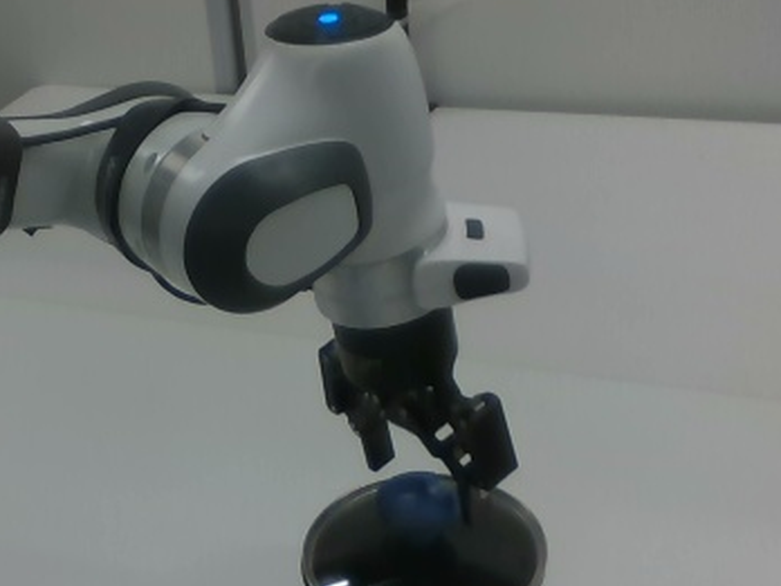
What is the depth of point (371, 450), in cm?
94.6
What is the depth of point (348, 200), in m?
0.72
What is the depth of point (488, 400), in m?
0.83
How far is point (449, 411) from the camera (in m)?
0.85
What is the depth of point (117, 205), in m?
0.75
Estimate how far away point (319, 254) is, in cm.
72.2
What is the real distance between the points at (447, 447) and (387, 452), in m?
0.10
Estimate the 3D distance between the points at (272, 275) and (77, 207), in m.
0.14
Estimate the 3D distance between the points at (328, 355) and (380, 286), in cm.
13.6
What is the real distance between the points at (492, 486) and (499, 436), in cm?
3.2
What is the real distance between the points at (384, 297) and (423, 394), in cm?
8.8
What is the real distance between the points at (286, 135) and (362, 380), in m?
0.19
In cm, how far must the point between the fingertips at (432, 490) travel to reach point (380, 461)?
4.5
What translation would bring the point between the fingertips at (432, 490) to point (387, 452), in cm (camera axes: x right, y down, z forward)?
-2.7, -2.5, 2.6
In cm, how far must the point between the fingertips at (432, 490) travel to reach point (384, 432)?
5.2
